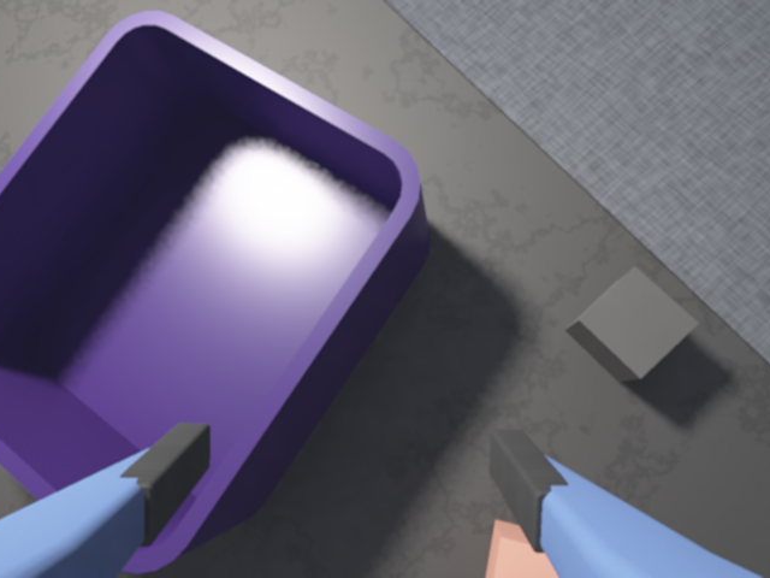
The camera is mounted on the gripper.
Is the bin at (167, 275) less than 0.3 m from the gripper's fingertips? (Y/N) Y.
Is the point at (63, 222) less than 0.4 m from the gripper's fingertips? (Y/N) Y.
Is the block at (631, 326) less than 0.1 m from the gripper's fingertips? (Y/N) N.
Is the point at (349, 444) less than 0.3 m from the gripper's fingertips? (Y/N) Y.
